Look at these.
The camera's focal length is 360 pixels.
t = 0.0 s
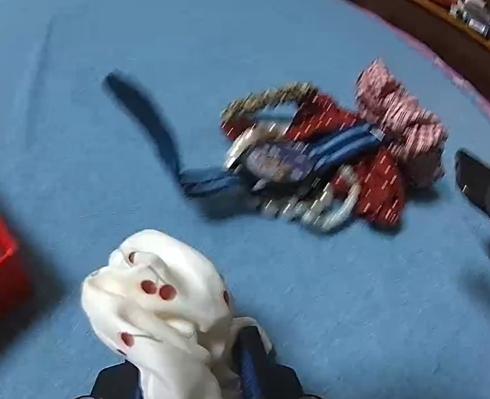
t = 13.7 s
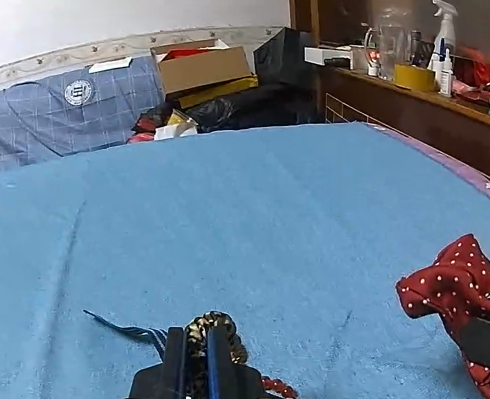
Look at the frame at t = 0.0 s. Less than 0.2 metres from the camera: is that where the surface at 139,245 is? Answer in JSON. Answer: {"estimate": true}
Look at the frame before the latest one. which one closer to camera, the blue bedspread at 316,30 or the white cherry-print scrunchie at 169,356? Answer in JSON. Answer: {"estimate": "white cherry-print scrunchie"}
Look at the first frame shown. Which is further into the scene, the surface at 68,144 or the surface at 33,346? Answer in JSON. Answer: {"estimate": "surface at 68,144"}
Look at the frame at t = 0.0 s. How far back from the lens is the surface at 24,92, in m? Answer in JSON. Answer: {"estimate_m": 0.226}
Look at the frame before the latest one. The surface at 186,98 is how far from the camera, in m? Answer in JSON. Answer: {"estimate_m": 0.249}
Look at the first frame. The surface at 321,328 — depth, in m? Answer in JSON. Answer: {"estimate_m": 0.145}
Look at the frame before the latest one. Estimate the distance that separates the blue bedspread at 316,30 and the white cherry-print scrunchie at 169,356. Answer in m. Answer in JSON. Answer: {"estimate_m": 0.479}
